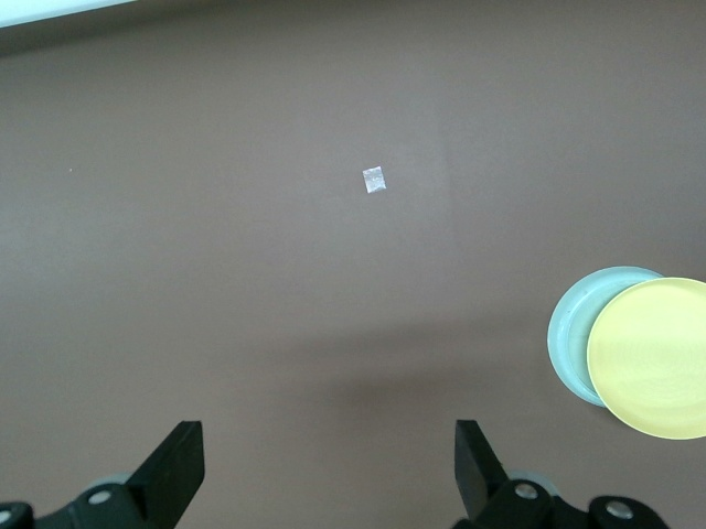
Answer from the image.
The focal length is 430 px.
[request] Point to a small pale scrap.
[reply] x=374, y=180
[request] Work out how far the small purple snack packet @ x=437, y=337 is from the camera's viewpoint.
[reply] not visible
